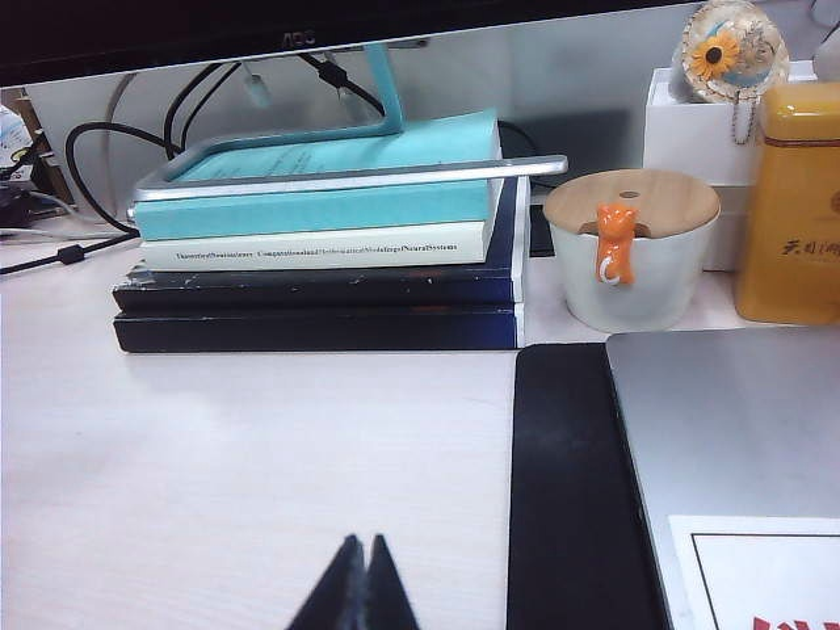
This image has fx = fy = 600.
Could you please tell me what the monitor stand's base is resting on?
A stack of books
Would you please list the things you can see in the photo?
There is a monitor on a stand, a stack of books, cables, a white cup with a wooden lid, a yellow tin, a small straw hat decoration, a white box, a black mat and a silver laptop.
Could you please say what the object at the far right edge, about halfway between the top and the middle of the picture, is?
A yellow tin with a lid
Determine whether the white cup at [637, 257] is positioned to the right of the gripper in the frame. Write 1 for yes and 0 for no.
1
